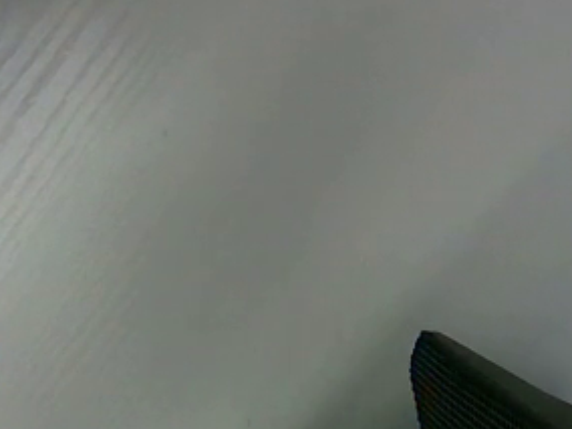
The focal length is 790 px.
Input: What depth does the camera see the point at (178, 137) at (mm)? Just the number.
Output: 222
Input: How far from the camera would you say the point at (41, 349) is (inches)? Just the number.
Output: 9.2
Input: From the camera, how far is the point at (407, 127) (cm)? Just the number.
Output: 27.0
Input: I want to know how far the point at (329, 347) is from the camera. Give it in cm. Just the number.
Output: 30.8
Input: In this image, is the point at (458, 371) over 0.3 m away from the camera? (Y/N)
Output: N.
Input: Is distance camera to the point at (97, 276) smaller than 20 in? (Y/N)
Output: Y.
